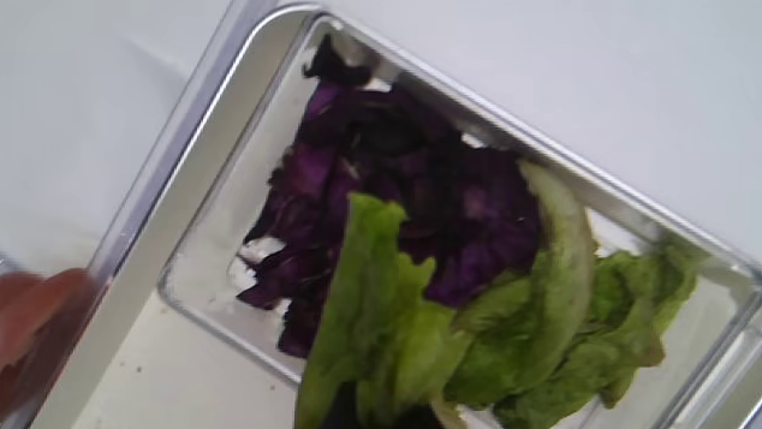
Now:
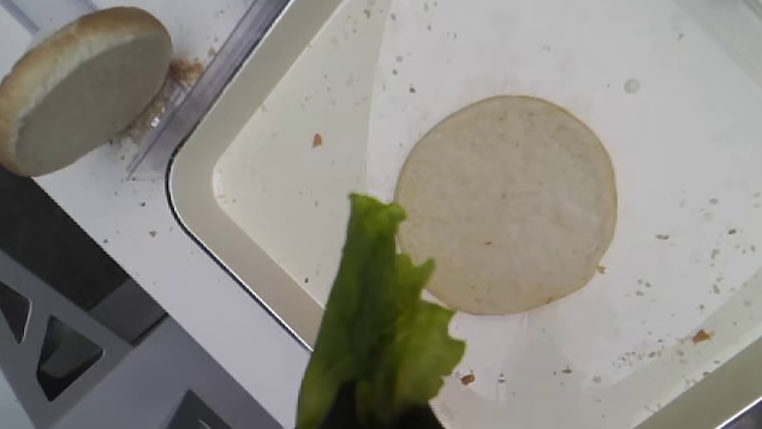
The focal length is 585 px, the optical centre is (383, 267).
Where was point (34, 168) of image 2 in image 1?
out of view
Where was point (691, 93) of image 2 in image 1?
out of view
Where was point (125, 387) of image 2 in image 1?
out of view
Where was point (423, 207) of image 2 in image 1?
out of view
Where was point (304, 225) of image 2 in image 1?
out of view
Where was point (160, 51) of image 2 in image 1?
out of view
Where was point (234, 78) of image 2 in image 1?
out of view
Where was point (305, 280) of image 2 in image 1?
out of view
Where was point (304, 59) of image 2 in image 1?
out of view
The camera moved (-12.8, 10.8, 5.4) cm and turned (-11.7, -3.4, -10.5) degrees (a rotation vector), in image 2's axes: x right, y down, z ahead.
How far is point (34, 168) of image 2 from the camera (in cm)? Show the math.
In image 1: out of view, so can't triangulate
Estimated depth ≈ 25.0 cm
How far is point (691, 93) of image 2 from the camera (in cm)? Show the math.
In image 1: out of view, so can't triangulate
Estimated depth ≈ 24.0 cm
